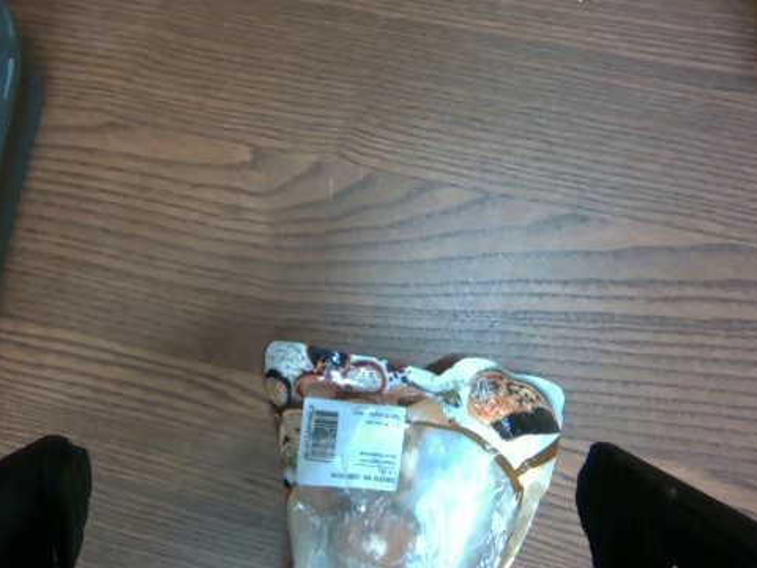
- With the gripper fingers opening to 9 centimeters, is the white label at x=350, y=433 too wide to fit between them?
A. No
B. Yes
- A
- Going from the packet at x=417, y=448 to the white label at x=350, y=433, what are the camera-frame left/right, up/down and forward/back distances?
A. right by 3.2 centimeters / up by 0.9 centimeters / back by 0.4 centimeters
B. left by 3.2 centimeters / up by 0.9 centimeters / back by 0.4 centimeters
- B
